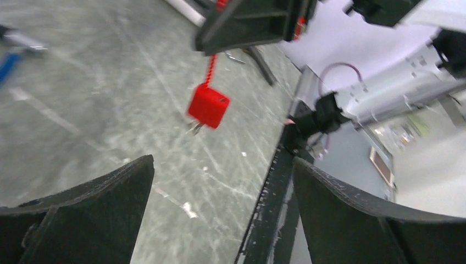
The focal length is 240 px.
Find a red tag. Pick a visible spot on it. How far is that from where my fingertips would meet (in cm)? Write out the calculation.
Where the fingertips would meet: pixel (222, 161), depth ≈ 14.9 cm
Red tag: pixel (209, 101), depth ≈ 21.1 cm
Ahead = object depth - fingertip depth = 21.1 - 14.9 = 6.2 cm
Right of the fingertips ≈ -1.4 cm
Down from the fingertips ≈ -4.6 cm
Total distance = sqrt(ahead^2 + right^2 + down^2) = sqrt(6.2^2 + (-1.4)^2 + (-4.6)^2) = 7.8 cm
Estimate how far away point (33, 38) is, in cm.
35.6
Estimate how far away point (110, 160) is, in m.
0.36
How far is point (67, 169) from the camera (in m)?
0.32
